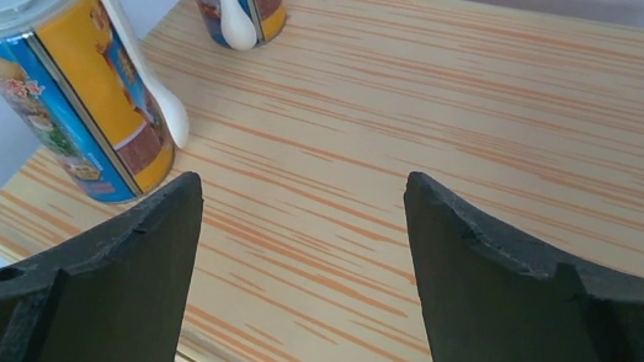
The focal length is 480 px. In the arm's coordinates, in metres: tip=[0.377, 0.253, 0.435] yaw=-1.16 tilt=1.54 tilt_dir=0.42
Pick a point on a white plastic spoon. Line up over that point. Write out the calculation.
White plastic spoon: pixel (138, 54)
Going straight down, the gripper lands at: (343, 300)
Gap right in the picture ≈ -0.094 m
Gap up in the picture ≈ 0.109 m
Picture right, in the arm's axes = (cos(yaw), sin(yaw)) = (cos(-1.16), sin(-1.16)) = (0.399, -0.917)
Picture up, in the arm's axes = (-sin(yaw), cos(yaw)) = (0.917, 0.399)
Move = gap right · picture right + gap up · picture up = -0.094 · (0.399, -0.917) + 0.109 · (0.917, 0.399) = (0.062, 0.130) m
Goal = tip + move = (0.377, 0.253) + (0.062, 0.130) = (0.439, 0.383) m
Length of the move = √(0.062² + 0.130²) = 0.144 m
Lined up before the move (within 0.02 m)? 0.144 ≥ 0.02, so no
